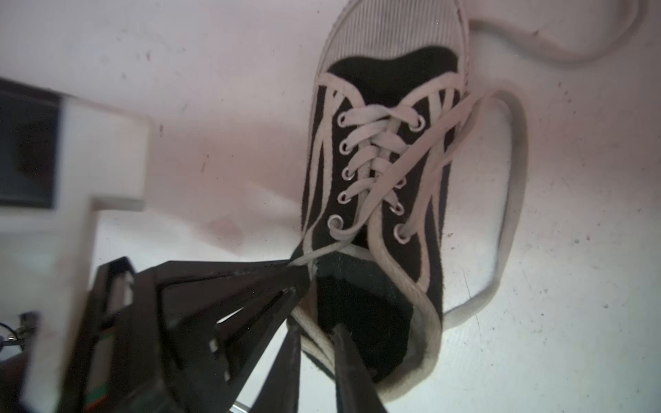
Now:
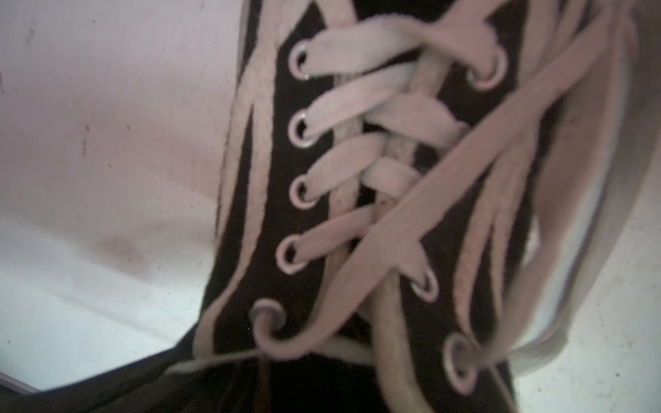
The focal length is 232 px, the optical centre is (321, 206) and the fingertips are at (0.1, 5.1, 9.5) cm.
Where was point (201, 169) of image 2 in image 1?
[273, 179]
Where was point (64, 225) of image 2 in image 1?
[183, 213]
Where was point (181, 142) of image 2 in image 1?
[263, 164]
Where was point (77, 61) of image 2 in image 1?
[209, 120]
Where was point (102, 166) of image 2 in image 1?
[213, 178]
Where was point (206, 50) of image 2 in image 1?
[282, 115]
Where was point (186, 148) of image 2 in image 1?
[265, 167]
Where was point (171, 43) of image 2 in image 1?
[264, 111]
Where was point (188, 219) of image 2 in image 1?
[262, 210]
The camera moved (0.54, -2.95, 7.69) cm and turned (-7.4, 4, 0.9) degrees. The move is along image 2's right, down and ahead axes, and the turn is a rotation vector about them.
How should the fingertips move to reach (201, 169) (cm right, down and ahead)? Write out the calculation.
In image 1: (273, 179)
Lens distortion: small
With the camera's turn undone = (273, 179) rotated by (7.4, -4, -0.9) degrees = (254, 148)
Shift in x = 254 - 201 = 53 px
Pixels from centre = 254 - 321 = -67 px
Depth = (focal length * move right - pixels from centre * move ahead) / shift = (232 * 0.54 - (-67) * 7.69) / 53 = (125.28 - (-515.23)) / 53 = 640.51 / 53 = 12.1 cm
Right of the camera = (x - centre x) * depth / focal length = (201 - 321) * 12.1 / 232 = -6.3 cm
Down from the camera = (y - centre y) * depth / focal length = (169 - 206) * 12.1 / 232 = -1.9 cm
Offset = (right, down, depth) - fingertips = (-6.3, -1.9, 12.1) - (0.1, 5.1, 9.5) = (-6.4, -7.0, 2.6) cm
Would the fingertips close on that exact spot? no
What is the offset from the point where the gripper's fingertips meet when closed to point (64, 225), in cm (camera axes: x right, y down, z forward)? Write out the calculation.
In image 1: (183, 213)
Lens distortion: small
With the camera's turn undone = (183, 213) rotated by (7.4, -4, -0.9) degrees = (159, 185)
Shift in x = 159 - 64 = 95 px
Pixels from centre = 159 - 321 = -162 px
Depth = (focal length * move right - pixels from centre * move ahead) / shift = (232 * 0.54 - (-162) * 7.69) / 95 = (125.28 - (-1245.78)) / 95 = 1371.06 / 95 = 14.4 cm
Right of the camera = (x - centre x) * depth / focal length = (64 - 321) * 14.4 / 232 = -16.0 cm
Down from the camera = (y - centre y) * depth / focal length = (225 - 206) * 14.4 / 232 = 1.2 cm
Offset = (right, down, depth) - fingertips = (-16.0, 1.2, 14.4) - (0.1, 5.1, 9.5) = (-16.1, -3.9, 4.9) cm
Would the fingertips close on that exact spot? no
